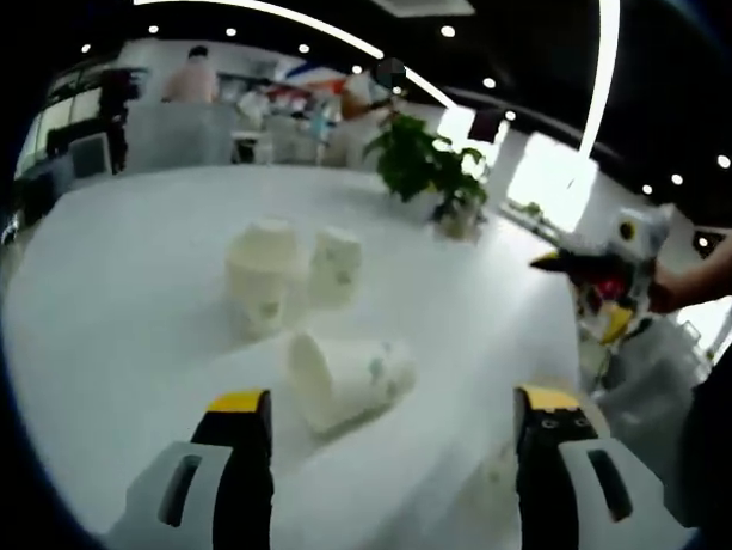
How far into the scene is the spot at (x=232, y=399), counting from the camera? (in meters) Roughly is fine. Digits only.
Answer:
0.09
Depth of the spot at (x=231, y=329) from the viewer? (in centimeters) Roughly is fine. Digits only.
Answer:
23
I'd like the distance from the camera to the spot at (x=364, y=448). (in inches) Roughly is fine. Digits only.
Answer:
6
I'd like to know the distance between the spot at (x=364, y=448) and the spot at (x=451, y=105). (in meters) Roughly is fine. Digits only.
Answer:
6.32
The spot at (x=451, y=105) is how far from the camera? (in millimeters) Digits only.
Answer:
4639
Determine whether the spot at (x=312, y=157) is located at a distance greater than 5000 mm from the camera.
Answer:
No.
